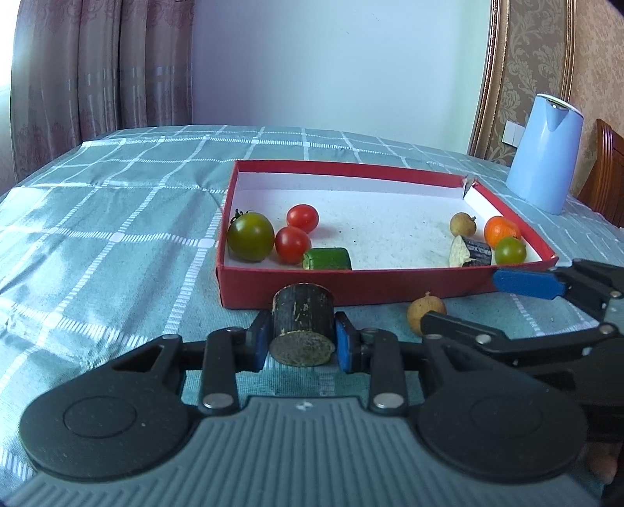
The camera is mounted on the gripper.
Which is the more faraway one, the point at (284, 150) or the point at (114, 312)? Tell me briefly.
I'd go with the point at (284, 150).

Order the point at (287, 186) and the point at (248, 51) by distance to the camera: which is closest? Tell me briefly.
The point at (287, 186), I think.

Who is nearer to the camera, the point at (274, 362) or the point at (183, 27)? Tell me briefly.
The point at (274, 362), by the look of it.

